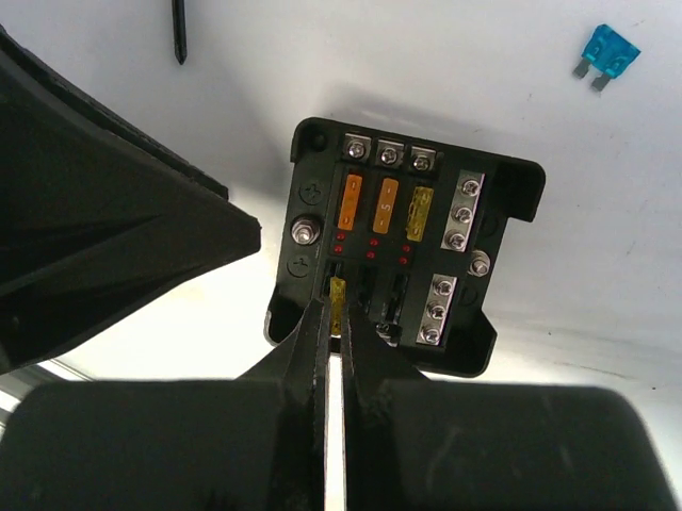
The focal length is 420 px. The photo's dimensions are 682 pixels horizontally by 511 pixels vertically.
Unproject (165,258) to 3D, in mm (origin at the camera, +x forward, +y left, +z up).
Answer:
(124, 53, 0)

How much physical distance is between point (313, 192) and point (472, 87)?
75mm

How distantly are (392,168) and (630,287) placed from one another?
0.129 metres

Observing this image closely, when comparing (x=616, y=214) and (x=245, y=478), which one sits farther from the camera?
(x=616, y=214)

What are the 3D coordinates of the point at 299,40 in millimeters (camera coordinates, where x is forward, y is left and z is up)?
(157, 17, 82)

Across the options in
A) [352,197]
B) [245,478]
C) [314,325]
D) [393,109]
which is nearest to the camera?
[245,478]

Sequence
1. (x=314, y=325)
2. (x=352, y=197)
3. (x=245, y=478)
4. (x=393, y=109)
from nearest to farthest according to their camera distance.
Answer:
1. (x=245, y=478)
2. (x=314, y=325)
3. (x=352, y=197)
4. (x=393, y=109)

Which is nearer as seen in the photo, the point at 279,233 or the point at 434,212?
the point at 434,212

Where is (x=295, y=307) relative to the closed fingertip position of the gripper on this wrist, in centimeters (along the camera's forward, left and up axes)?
(2.0, 1.4, -0.2)

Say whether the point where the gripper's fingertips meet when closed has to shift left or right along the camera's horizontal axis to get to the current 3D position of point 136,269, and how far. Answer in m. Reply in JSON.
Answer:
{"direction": "left", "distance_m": 0.054}

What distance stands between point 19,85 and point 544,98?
16.8 centimetres

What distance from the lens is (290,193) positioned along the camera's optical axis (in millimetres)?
161

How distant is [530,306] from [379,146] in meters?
0.105

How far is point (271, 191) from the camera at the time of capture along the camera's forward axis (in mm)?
173

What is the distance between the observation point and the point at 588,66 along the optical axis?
162 mm

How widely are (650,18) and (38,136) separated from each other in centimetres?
20.5

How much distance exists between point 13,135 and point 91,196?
0.020m

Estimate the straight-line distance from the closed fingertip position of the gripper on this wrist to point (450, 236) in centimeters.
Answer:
5.1

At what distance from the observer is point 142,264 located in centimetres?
12.0

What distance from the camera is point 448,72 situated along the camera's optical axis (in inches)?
6.37

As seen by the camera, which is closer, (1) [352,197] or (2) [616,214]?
(1) [352,197]

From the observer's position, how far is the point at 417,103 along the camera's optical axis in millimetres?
165

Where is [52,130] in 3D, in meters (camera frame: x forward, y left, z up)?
(0.088, 0.062, 0.027)

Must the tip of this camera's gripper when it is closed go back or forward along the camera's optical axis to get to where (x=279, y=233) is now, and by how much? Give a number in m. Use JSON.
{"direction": "forward", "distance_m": 0.030}

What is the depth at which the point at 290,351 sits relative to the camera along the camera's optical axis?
0.305 feet

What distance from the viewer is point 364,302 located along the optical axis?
0.531ft

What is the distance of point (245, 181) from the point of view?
0.565 feet
